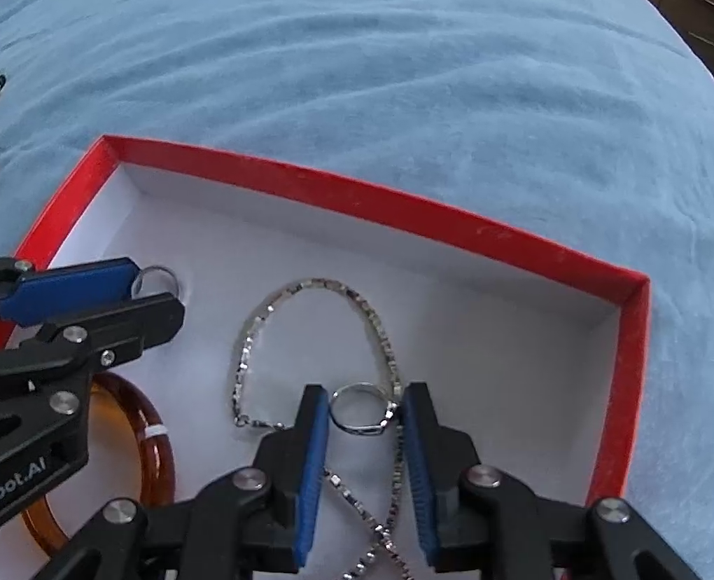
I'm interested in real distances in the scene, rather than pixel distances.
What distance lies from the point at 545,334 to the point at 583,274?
25 millimetres

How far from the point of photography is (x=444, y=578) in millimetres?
102

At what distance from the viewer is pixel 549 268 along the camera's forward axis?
115 mm

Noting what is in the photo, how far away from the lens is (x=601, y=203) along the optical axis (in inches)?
6.12

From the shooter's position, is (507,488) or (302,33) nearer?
(507,488)

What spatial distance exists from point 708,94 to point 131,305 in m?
0.387

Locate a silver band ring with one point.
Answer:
(159, 277)

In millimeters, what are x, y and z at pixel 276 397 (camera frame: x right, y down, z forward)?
(-26, 34, 131)

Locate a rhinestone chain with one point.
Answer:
(371, 555)

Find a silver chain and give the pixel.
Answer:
[247,354]

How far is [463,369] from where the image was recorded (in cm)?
12.8

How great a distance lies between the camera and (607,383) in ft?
0.340

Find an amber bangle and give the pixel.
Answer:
[154, 443]

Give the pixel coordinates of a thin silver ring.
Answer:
(364, 408)

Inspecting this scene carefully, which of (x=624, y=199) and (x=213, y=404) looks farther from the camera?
(x=624, y=199)

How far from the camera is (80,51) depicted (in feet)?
0.780

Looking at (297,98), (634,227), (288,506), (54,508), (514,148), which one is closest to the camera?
(288,506)

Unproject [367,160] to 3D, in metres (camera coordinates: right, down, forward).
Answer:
(0.004, -0.053, 0.170)

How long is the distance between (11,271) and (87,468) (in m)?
0.073

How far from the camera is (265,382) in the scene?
134 mm

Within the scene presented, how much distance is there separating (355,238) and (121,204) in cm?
10.9

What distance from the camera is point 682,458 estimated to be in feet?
0.353

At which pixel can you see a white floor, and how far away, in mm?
(517, 382), 123 mm
